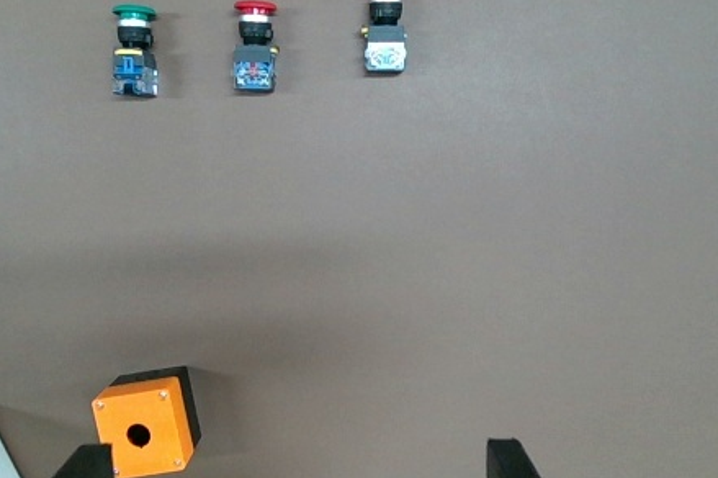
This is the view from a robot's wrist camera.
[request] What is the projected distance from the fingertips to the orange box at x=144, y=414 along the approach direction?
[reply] 38.8 cm
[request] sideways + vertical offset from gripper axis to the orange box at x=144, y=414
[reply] 16.3 cm to the left and 15.9 cm down
